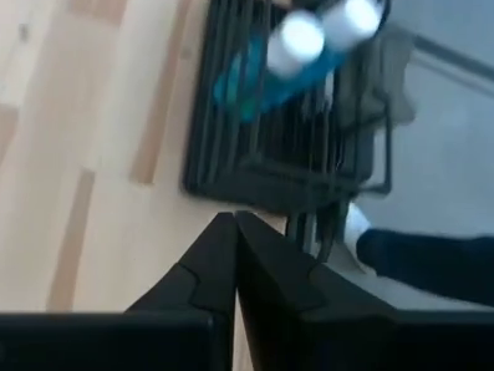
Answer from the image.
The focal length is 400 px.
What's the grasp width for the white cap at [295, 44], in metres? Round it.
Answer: 0.02 metres or so.
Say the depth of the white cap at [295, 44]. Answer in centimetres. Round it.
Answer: The camera is 19 centimetres from the white cap at [295, 44].
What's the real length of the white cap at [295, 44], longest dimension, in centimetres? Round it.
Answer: It's about 3 centimetres long.
